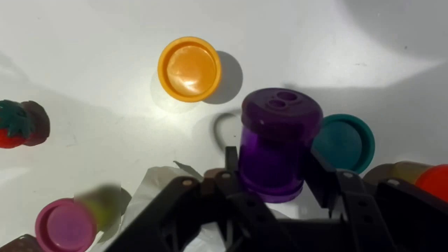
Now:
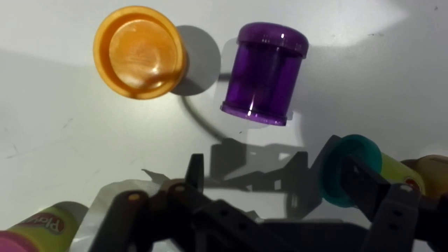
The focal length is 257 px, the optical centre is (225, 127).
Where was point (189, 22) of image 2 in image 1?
[220, 48]
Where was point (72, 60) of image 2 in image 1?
[128, 72]
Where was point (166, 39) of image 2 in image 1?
[207, 60]
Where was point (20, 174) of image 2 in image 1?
[75, 159]
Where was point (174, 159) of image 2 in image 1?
[200, 153]
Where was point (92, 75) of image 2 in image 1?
[142, 84]
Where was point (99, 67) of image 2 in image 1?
[159, 77]
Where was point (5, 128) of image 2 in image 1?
[68, 122]
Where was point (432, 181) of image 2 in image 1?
[404, 178]
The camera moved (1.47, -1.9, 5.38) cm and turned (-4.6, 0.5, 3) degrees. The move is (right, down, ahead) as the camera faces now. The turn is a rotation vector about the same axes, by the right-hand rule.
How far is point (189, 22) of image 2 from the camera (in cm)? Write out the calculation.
In image 1: (220, 48)
Lens distortion: small
Without the rotation = (220, 48) rotated by (4.6, -0.5, -3) degrees = (213, 25)
Shift in x = 213 - 189 = 24 px
Pixels from centre = 213 - 225 = -12 px
Depth = (focal length * move right - pixels from centre * move ahead) / shift = (257 * 1.47 - (-12) * 5.38) / 24 = (377.79 - (-64.56)) / 24 = 442.35 / 24 = 18.4 cm
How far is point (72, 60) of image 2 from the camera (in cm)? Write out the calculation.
In image 1: (128, 72)
Lens distortion: small
Without the rotation = (128, 72) rotated by (4.6, -0.5, -3) degrees = (120, 55)
Shift in x = 120 - 72 = 48 px
Pixels from centre = 120 - 225 = -105 px
Depth = (focal length * move right - pixels from centre * move ahead) / shift = (257 * 1.47 - (-105) * 5.38) / 48 = (377.79 - (-564.9)) / 48 = 942.69 / 48 = 19.6 cm
